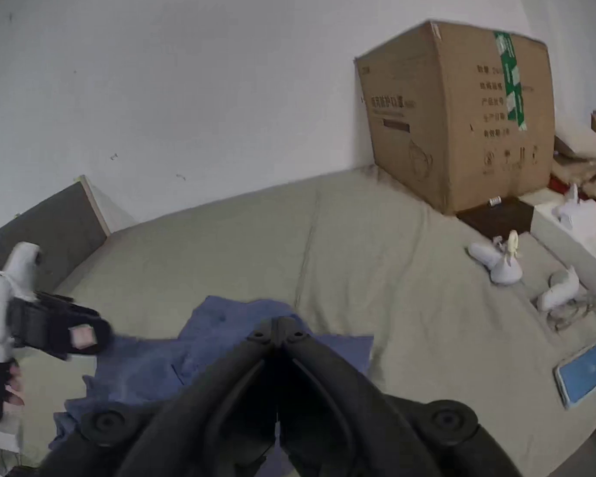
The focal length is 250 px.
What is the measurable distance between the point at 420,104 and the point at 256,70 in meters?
0.698

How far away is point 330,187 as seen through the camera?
0.950m

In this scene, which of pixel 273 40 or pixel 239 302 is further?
pixel 273 40

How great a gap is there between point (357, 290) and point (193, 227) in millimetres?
709

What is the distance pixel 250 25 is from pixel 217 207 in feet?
2.726

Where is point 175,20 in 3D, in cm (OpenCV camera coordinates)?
(-51.5, -95.4, 69.2)

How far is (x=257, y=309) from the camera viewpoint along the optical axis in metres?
0.443

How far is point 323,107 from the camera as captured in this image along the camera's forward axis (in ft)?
3.224

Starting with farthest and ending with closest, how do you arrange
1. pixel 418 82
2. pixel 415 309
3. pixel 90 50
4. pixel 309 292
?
1. pixel 90 50
2. pixel 418 82
3. pixel 309 292
4. pixel 415 309

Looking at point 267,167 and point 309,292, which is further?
point 267,167

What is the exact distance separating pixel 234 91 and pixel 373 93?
1.934 feet

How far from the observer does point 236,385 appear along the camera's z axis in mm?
68

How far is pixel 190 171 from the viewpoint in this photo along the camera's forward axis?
1063mm

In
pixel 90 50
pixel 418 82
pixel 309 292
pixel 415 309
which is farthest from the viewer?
pixel 90 50

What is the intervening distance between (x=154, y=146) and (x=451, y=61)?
120.1 centimetres

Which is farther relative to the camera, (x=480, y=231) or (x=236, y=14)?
(x=236, y=14)

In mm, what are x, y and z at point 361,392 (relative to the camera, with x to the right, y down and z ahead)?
(19, 46, 63)

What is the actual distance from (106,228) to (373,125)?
1.514 metres

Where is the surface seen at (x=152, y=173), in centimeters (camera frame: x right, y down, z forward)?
(-72.1, -31.5, 104.4)

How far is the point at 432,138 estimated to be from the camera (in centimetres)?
56.9

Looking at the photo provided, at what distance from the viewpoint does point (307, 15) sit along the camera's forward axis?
75.9 centimetres

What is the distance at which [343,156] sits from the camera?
1.103 meters

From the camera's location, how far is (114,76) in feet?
2.520
